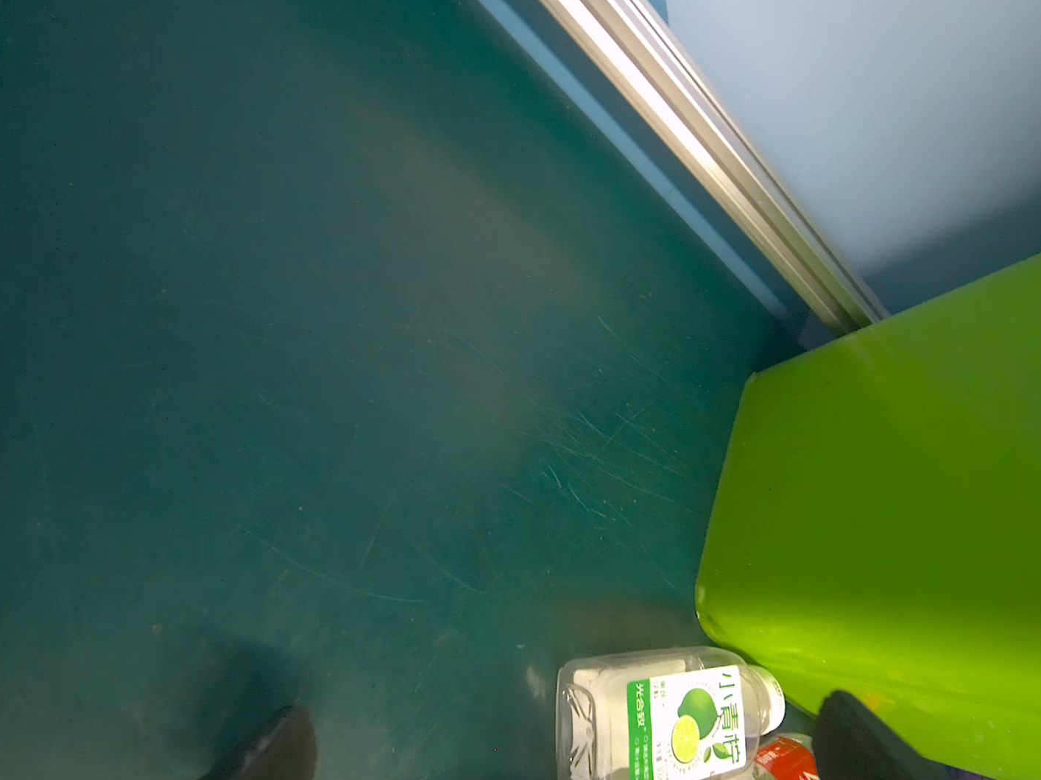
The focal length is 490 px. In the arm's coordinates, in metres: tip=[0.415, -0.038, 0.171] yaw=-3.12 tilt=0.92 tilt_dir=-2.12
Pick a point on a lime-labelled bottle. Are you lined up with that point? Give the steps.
Lime-labelled bottle: pixel (665, 723)
Going straight down, the gripper lands at: (346, 640)
Offset right in the image ≈ 0.154 m
Offset up in the image ≈ -0.045 m
Image right, in the arm's axes = (cos(yaw), sin(yaw)) = (cos(-3.12), sin(-3.12)) = (-1.000, -0.022)
Image up, in the arm's axes = (-sin(yaw), cos(yaw)) = (0.022, -1.000)
Move = offset right * image right + offset up * image up = 0.154 * (-1.000, -0.022) + (-0.045) * (0.022, -1.000) = (-0.155, 0.042) m
New position = tip + move = (0.415, -0.038) + (-0.155, 0.042) = (0.260, 0.004) m
Distance to move = sqrt((-0.155)^2 + 0.042^2) = 0.161 m
Lined up (within 0.02 m)? 0.161 >= 0.02, so no
